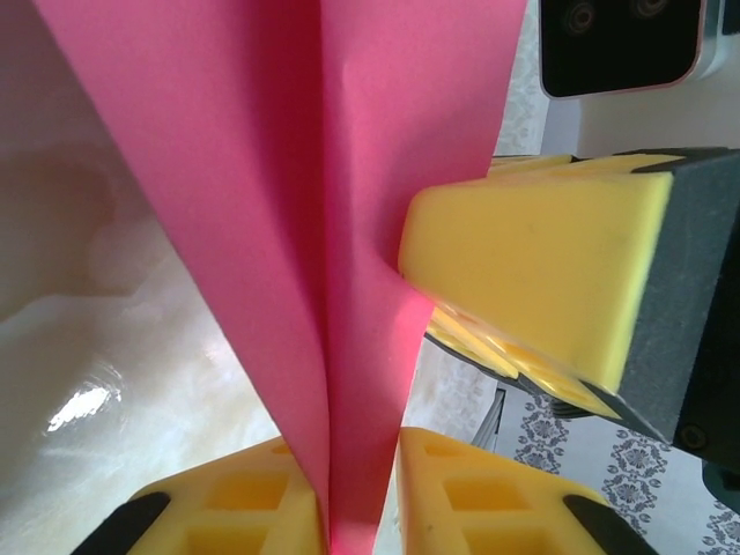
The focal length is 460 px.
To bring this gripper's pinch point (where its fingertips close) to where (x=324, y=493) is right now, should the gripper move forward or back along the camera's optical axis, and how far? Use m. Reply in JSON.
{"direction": "back", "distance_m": 0.023}

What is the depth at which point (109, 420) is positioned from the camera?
0.306 feet

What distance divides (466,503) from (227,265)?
0.051 metres

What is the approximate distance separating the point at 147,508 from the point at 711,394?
99mm

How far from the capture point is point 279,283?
6.0 cm

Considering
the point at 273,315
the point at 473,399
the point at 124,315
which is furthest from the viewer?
the point at 473,399

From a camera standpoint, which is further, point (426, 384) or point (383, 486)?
point (426, 384)

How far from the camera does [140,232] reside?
0.299 feet

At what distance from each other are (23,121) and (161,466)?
8.0 centimetres

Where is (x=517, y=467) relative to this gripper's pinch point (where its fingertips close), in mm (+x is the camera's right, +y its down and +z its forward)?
(24, -5, -22)

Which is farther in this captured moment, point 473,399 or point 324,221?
point 473,399

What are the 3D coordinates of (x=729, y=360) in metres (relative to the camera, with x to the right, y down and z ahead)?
(0.068, 0.015, 0.083)

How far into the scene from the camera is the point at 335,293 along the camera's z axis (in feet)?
0.210

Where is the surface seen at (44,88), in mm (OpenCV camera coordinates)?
(-50, -30, 71)

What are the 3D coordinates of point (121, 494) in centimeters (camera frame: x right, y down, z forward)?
(-5.4, 4.7, 10.0)

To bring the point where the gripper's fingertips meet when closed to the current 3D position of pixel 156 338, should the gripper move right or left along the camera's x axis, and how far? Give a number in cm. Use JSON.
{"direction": "left", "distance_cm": 4.6}

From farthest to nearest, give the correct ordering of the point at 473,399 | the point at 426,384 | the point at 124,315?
1. the point at 473,399
2. the point at 426,384
3. the point at 124,315

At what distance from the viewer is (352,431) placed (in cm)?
7.1

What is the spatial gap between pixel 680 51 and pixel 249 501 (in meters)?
0.125

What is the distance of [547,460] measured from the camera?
73.4 cm

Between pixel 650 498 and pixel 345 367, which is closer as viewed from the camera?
pixel 345 367

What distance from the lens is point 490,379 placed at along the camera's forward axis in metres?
0.578

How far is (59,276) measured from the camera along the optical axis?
7.8cm

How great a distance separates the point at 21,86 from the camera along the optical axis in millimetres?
68

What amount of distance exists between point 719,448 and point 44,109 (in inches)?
5.25

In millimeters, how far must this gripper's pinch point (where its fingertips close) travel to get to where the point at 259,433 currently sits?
61
